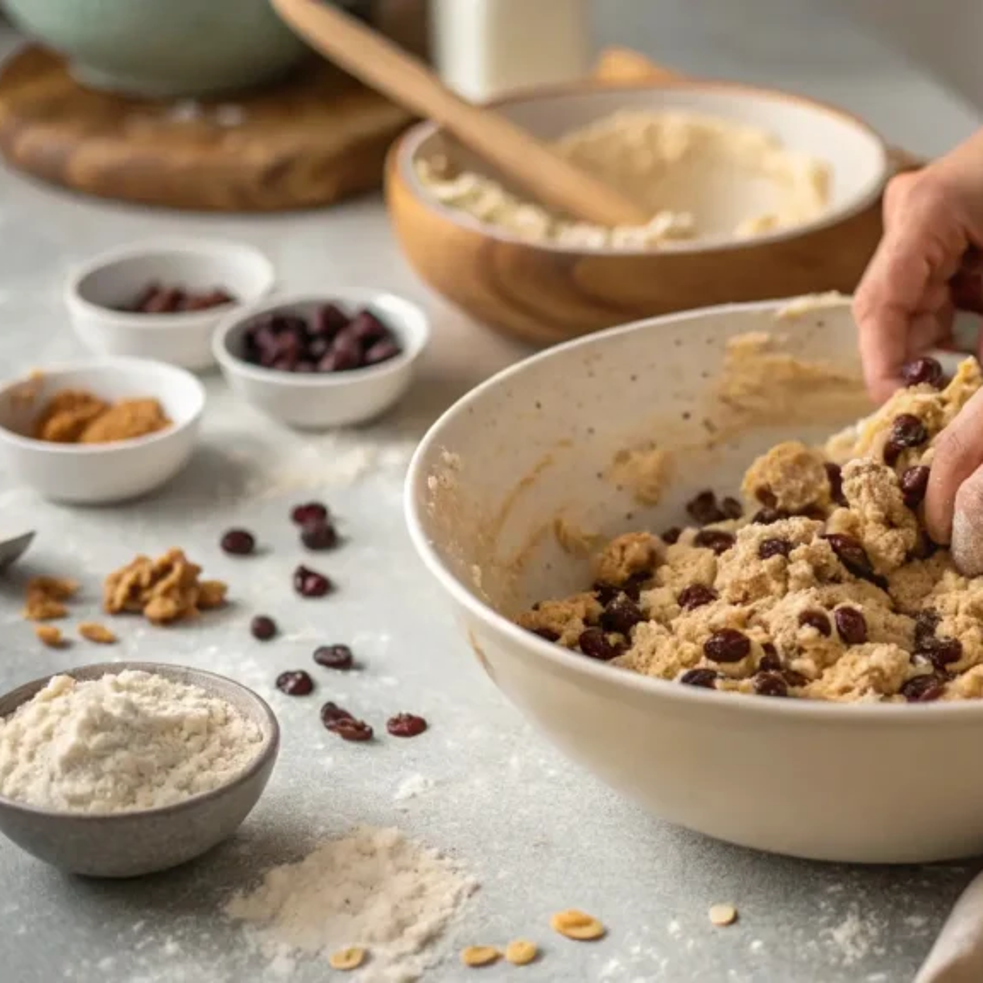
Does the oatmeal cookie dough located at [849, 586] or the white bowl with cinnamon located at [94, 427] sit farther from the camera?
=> the white bowl with cinnamon
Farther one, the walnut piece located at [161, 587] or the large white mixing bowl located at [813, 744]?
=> the walnut piece
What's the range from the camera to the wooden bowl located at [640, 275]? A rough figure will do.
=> 1097 millimetres
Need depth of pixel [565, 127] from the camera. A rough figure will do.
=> 1261 millimetres
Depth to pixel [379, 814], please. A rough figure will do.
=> 852 millimetres
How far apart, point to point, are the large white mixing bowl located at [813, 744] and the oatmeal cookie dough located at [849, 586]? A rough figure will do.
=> 129 millimetres
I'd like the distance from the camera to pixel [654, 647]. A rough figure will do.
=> 849 millimetres
